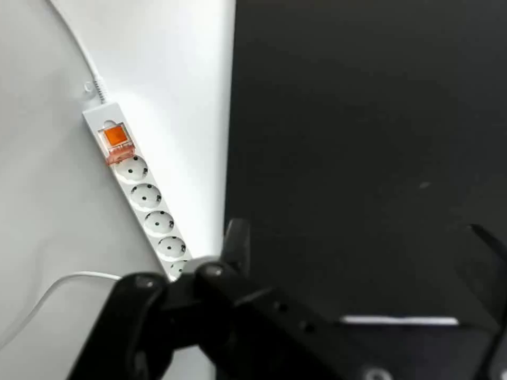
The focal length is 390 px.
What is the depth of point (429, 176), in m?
0.634
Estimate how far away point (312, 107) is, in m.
0.553
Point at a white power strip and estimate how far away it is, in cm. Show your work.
Pixel: (105, 119)
Endpoints: (125, 197), (155, 182)
Apparent size = sqrt((155 - 125)**2 + (197 - 182)**2) = 34 px
True size ~ 4.3 cm
Depth = focal length * true size / apparent size = 390 * 4.3 / 34 = 49.3 cm
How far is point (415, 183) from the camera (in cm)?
63.4
